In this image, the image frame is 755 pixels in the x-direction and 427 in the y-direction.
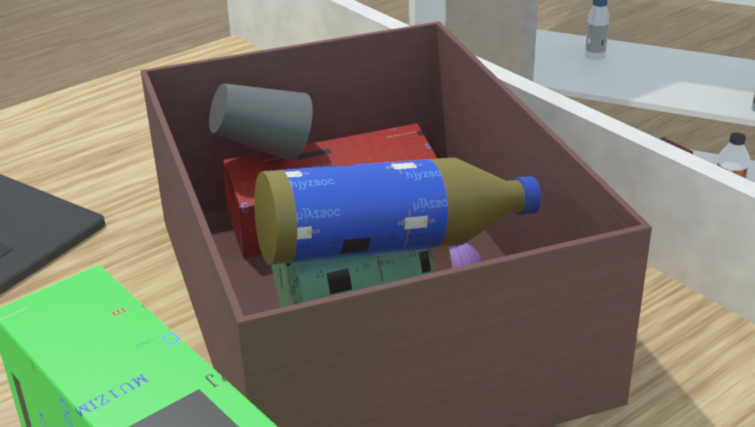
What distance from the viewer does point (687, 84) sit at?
2.139m

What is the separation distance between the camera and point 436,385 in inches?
30.24

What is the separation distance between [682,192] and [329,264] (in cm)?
33.1

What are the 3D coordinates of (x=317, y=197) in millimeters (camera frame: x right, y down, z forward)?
(-43, -12, 771)

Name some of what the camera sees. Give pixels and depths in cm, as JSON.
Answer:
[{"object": "bottle", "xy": [381, 208], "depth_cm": 78.5}]

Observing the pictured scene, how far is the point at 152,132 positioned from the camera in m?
1.004

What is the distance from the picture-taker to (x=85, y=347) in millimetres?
485

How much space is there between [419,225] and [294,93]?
258 millimetres

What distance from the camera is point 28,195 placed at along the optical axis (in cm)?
112.3

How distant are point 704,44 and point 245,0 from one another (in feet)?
5.915

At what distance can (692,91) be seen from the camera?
211.2cm

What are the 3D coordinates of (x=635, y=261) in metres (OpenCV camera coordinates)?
(0.185, 0.035, 0.771)

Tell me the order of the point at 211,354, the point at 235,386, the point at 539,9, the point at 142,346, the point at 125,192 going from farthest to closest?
the point at 539,9
the point at 125,192
the point at 211,354
the point at 235,386
the point at 142,346

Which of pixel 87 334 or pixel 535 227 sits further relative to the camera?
pixel 535 227

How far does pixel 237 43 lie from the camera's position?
4.812 ft

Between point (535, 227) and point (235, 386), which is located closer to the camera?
point (235, 386)

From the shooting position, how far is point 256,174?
1011mm

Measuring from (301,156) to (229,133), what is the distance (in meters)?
0.086
